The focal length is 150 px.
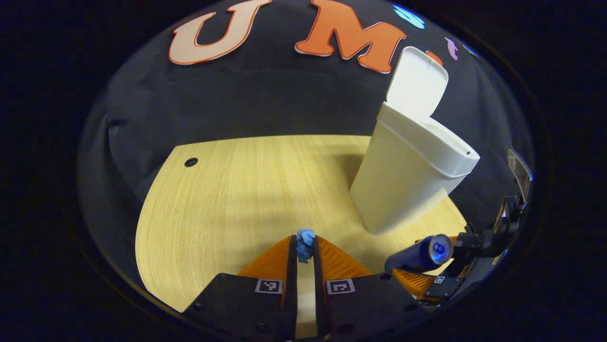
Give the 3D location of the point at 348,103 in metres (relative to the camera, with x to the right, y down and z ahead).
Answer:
(0.177, -0.310, 0.513)

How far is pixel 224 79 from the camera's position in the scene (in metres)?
0.344

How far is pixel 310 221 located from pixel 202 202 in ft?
0.879

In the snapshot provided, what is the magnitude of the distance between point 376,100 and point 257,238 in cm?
66.9

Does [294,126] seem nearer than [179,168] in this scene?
No

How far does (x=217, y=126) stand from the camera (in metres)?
0.476

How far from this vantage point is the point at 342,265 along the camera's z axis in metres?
0.085

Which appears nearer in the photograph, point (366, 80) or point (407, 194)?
point (407, 194)

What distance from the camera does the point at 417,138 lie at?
162 mm

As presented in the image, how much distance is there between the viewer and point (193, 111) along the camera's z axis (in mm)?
389

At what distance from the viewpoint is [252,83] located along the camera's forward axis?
0.390 m

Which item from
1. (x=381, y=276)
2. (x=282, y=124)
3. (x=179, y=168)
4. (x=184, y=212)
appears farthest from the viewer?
(x=282, y=124)

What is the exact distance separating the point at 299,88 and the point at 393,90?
12.03 inches

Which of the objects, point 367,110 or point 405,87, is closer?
point 405,87

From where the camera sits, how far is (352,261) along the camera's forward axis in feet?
0.293

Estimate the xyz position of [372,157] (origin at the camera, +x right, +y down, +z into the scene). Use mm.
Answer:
(138, -37, 276)

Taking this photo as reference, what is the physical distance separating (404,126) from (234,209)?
1.237 ft

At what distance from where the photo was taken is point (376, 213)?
0.889 ft

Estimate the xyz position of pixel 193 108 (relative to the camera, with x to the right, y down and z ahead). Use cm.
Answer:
(-37.9, -25.8, 38.2)

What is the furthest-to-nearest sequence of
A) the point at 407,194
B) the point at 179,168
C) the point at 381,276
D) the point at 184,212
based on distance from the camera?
the point at 179,168 → the point at 184,212 → the point at 407,194 → the point at 381,276

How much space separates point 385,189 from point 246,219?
28.5cm

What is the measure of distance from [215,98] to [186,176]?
0.997 ft

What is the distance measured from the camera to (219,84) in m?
0.354
